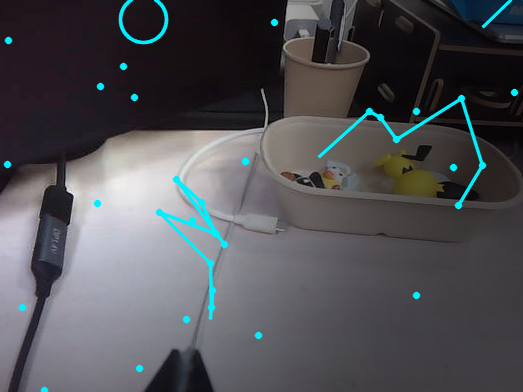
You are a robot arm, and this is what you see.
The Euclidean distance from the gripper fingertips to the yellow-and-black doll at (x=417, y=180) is 29.7 centimetres.
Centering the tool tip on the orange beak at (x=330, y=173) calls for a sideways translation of 8.5 centimetres to the right.
